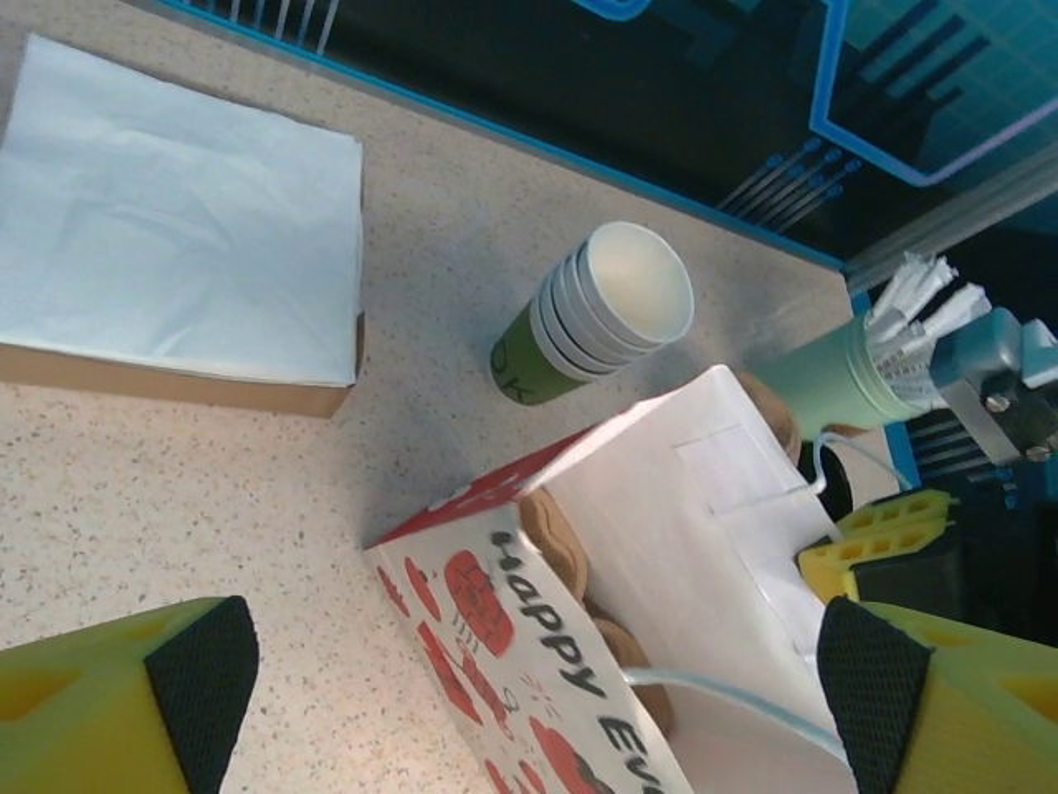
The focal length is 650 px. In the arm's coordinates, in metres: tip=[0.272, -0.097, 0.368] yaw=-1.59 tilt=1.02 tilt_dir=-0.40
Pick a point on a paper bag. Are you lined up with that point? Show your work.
Paper bag: pixel (688, 508)
Where the gripper would land if lowered straight down: (218, 678)
Gap right in the image ≈ 0.171 m
Gap up in the image ≈ 0.076 m
Image right, in the arm's axes = (cos(yaw), sin(yaw)) = (cos(-1.59), sin(-1.59)) = (-0.019, -1.000)
Image up, in the arm's axes = (-sin(yaw), cos(yaw)) = (1.000, -0.019)
Move = gap right × image right + gap up × image up = 0.171 × (-0.019, -1.000) + 0.076 × (1.000, -0.019) = (0.073, -0.172) m
New position = tip + move = (0.272, -0.097) + (0.073, -0.172) = (0.345, -0.269) m
Length of the move = √(0.073² + (-0.172)²) = 0.187 m
Lined up (within 0.02 m)? 0.187 ≥ 0.02, so no
